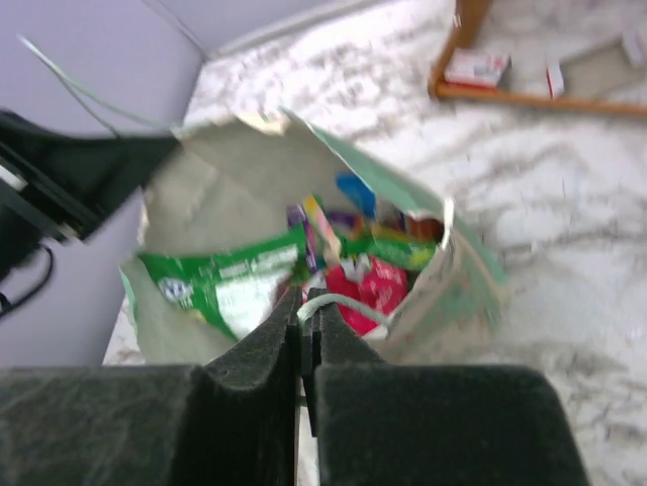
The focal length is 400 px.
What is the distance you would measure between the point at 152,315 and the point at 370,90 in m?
0.46

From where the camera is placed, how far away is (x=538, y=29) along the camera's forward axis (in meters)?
0.47

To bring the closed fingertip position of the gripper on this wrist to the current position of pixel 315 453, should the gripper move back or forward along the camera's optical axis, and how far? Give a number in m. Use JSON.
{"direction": "back", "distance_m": 0.086}

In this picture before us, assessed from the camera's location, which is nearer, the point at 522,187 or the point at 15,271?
the point at 522,187

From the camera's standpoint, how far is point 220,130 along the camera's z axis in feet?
0.89

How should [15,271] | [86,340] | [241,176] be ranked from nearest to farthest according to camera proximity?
1. [241,176]
2. [15,271]
3. [86,340]

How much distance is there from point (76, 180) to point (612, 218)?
44.8cm

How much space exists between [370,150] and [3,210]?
0.42 m

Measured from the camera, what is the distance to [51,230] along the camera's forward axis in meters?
0.25

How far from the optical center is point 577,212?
38.6 centimetres

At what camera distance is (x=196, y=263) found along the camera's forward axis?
290 mm

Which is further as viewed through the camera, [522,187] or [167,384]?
[522,187]

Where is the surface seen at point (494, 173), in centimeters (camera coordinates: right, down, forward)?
(19.0, -8.0, 44.5)

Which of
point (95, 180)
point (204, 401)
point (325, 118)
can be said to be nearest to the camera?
point (204, 401)

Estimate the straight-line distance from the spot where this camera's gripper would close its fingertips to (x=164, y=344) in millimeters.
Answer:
172

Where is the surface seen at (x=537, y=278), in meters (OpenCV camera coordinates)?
(0.208, 0.033, 0.388)

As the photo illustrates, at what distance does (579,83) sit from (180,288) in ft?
1.44

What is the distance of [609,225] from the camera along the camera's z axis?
36.7cm

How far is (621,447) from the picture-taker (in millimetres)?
316

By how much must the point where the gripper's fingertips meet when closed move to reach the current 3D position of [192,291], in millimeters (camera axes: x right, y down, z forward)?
(-86, 14, 128)

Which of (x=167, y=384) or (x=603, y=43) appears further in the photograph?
(x=603, y=43)

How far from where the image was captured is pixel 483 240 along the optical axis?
429mm

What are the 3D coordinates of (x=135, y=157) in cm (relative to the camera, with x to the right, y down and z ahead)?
(-13.4, -6.2, 28.0)

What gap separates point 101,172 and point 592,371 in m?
0.42

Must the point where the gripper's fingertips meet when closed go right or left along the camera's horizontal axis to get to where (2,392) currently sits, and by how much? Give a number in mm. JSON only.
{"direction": "left", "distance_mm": 20}

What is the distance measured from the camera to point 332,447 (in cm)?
3.1

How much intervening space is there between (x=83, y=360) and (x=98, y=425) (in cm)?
89.9
